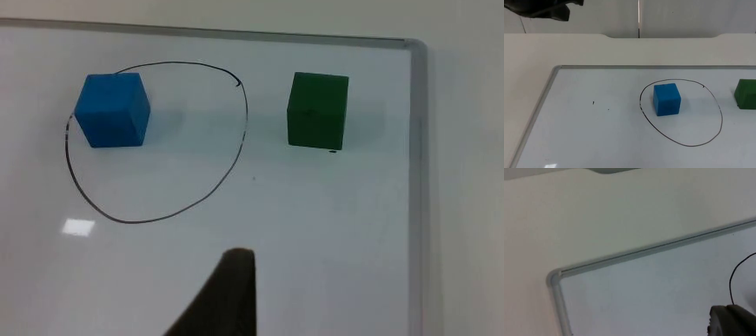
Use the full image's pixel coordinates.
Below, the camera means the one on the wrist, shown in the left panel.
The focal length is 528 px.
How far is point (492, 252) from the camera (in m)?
0.410
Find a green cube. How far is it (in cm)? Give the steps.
Pixel: (318, 109)
Endpoints: (312, 147), (320, 74)
Size in pixels = √((320 - 312)² + (147 - 74)²) = 73 px
Actual size ≈ 6.6 cm
Distance = focal length × actual size / size in pixels = 528 × 6.6 / 73 = 47.7 cm
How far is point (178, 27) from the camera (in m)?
0.632
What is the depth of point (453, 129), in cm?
49.6
